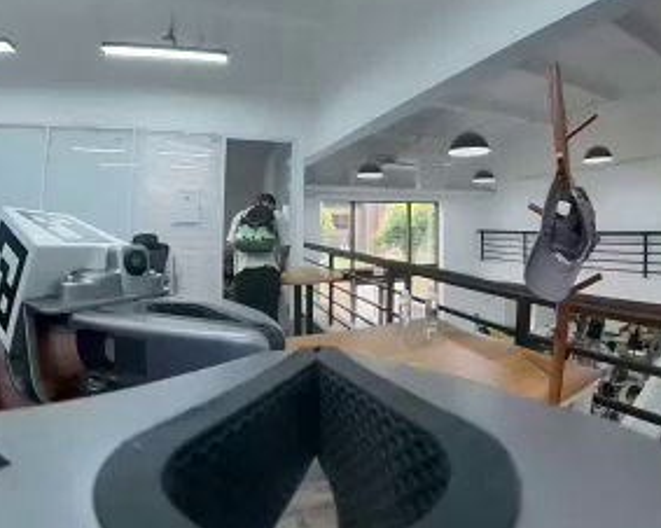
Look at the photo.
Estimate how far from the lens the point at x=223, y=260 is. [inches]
approximately 178.5 in

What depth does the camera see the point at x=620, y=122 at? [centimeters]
approximately 431.9 cm

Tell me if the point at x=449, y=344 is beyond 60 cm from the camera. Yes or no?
yes

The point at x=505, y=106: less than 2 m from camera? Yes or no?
no

